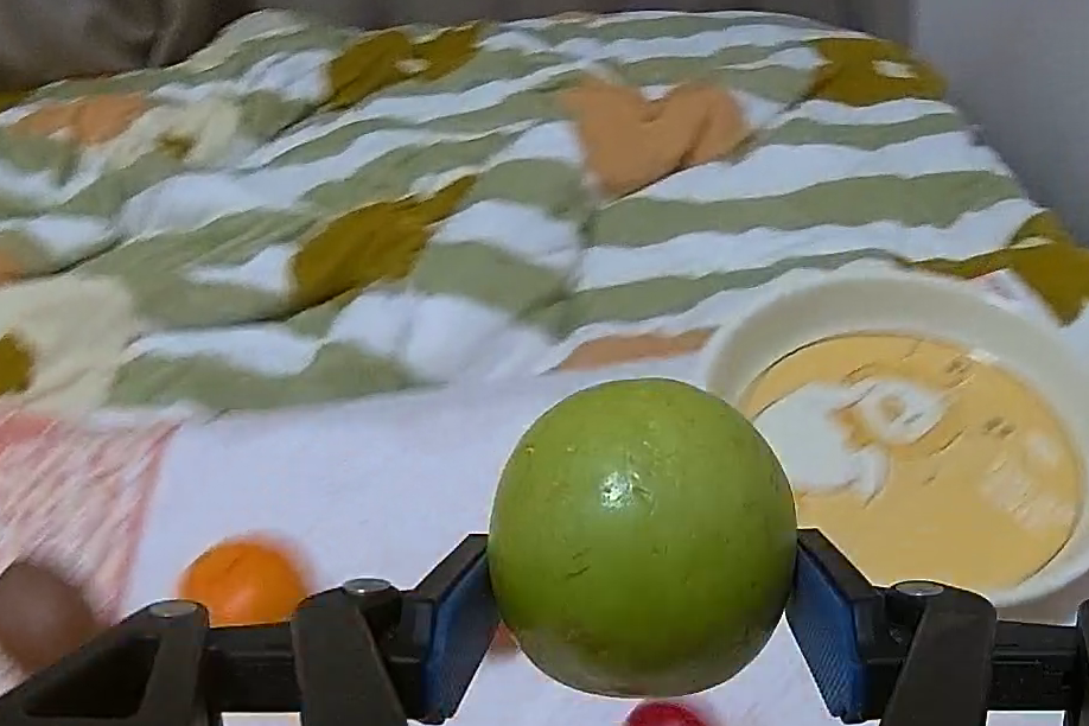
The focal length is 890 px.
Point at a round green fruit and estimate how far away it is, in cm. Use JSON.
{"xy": [638, 513], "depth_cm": 12.0}
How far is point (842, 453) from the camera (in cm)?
38.1
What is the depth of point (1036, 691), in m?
0.096
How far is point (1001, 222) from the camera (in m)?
0.817
